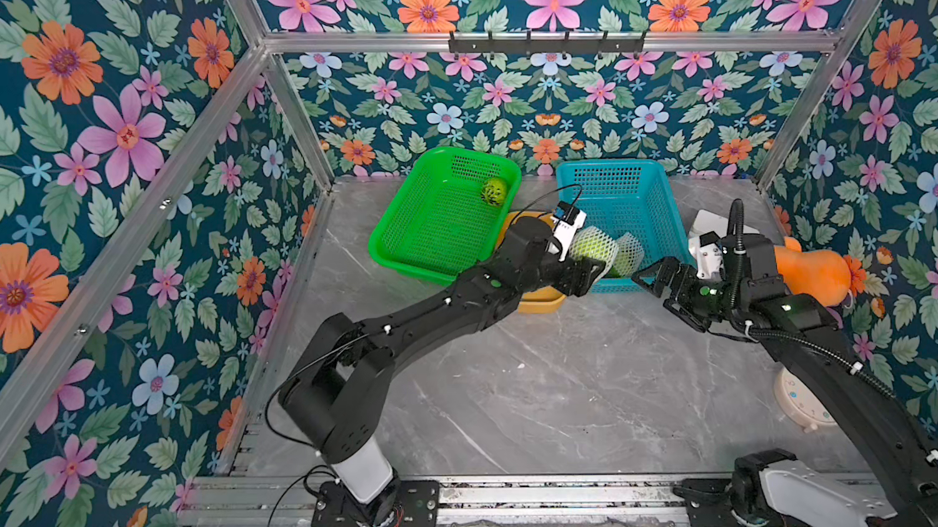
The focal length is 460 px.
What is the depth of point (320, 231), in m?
1.146
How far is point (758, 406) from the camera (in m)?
0.860
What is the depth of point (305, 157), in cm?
117.2
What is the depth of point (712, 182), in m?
1.240
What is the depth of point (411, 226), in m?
1.113
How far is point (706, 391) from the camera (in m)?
0.874
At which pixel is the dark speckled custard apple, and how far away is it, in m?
(493, 192), 1.111 m
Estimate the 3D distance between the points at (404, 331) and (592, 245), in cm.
40.2
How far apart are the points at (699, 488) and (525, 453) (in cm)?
29.6
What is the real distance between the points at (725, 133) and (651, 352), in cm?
59.8
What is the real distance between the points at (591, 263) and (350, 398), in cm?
42.6
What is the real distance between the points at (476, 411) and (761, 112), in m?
0.946
